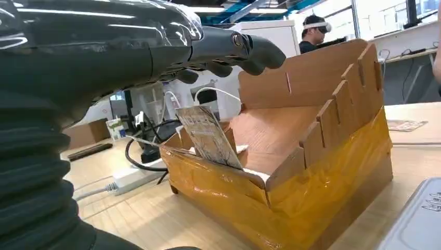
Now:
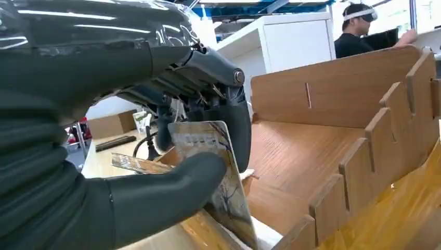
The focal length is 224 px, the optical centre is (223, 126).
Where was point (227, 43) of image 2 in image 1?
hidden
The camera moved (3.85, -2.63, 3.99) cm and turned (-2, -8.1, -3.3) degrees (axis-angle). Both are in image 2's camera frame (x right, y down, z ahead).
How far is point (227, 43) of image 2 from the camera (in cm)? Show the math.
Match in image 1: hidden, so can't triangulate
Depth ≈ 54.6 cm
